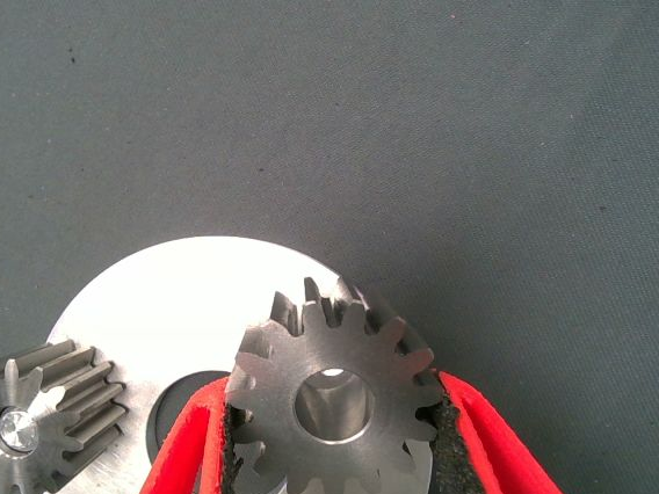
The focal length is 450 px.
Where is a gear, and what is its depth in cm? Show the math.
Pixel: (38, 411)
Edge pixels: (18, 352), (60, 487)
Span in pixels = sqrt((60 - 18)**2 + (487 - 352)**2) = 141 px
Actual span ~ 4.1 cm
Distance = focal length * actual span / span in pixels = 450 * 4.1 / 141 = 13.1 cm
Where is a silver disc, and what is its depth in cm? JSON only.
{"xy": [167, 313], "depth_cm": 14.7}
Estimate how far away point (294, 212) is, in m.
0.146
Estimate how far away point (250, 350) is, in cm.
8.4
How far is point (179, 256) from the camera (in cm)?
14.4
